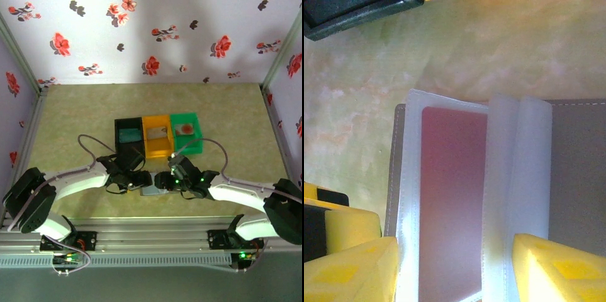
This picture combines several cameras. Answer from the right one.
Determine the distance from the reddish credit card at (452, 208) to the card holder at (600, 163).
Answer: 2.9 inches
Range to the card holder at (600, 163)?
Answer: 4.6 inches
Depth estimate for the spot at pixel (556, 17), please.
Answer: 5.0 inches
Along the viewing direction, how far away is the reddish credit card at (452, 208)?
Answer: 3.8 inches
How far away from the viewer does the spot at pixel (376, 260) sit?
Answer: 2.8 inches
I'd like to know the distance between the spot at pixel (393, 41) and the spot at pixel (517, 117).
Answer: 5.0 inches
Not the pixel distance, the real one: how far is the spot at pixel (471, 151) from the spot at pixel (333, 72)?
Answer: 7.5 inches
How far off is the spot at pixel (393, 41) from whoever took this picture?
Answer: 7.4 inches
